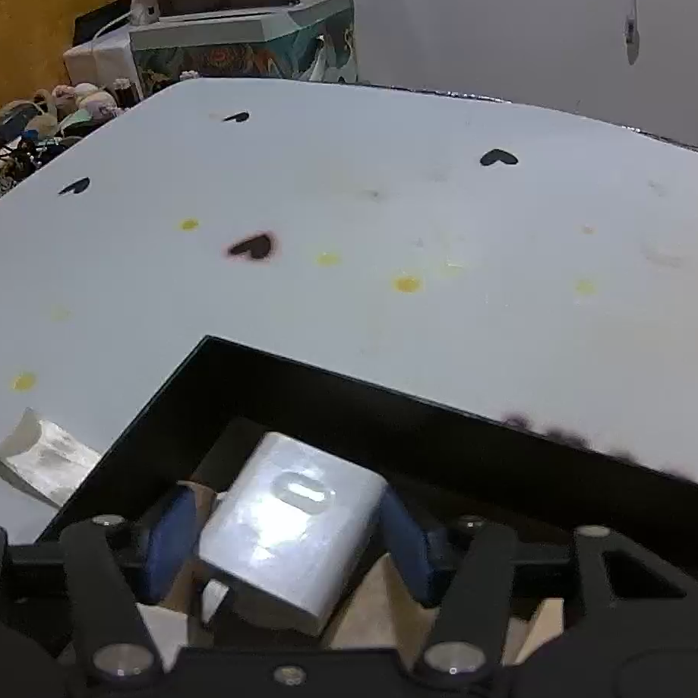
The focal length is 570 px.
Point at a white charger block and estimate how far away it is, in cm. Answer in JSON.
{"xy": [294, 532], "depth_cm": 16.0}
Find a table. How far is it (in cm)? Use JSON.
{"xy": [434, 225], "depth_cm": 33.4}
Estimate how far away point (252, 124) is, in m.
0.483
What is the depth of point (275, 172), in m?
0.410
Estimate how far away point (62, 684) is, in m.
0.048
